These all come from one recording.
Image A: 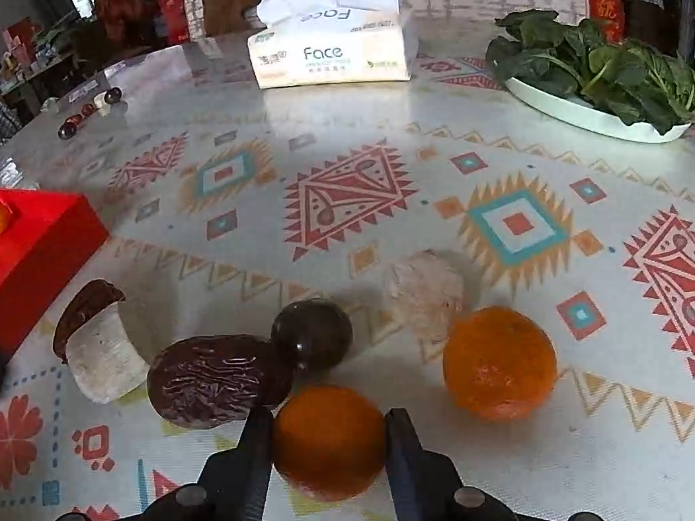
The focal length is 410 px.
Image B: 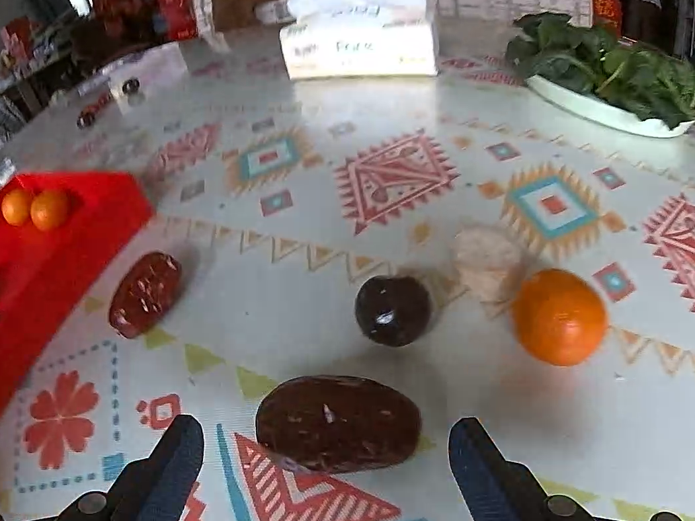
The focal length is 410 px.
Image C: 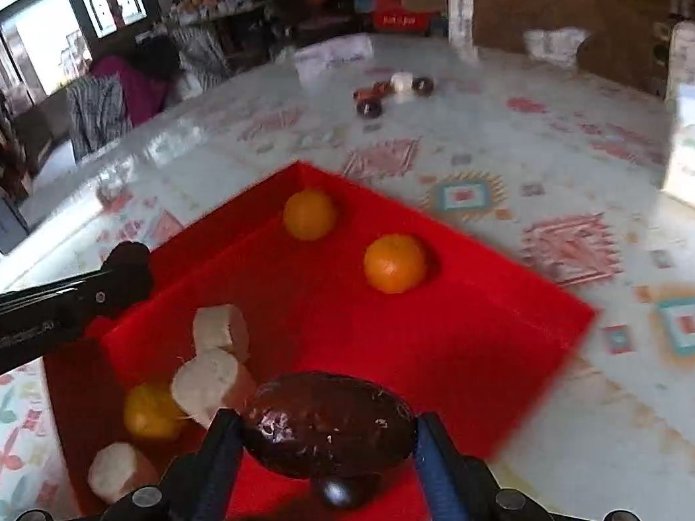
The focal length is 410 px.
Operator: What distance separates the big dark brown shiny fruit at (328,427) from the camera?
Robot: It's about 10.4 cm away.
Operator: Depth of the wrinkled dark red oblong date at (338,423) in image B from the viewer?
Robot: About 11.3 cm.
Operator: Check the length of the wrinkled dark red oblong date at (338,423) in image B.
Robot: 5.1 cm.
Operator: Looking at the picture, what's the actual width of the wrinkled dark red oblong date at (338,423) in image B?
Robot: I'd say 3.0 cm.
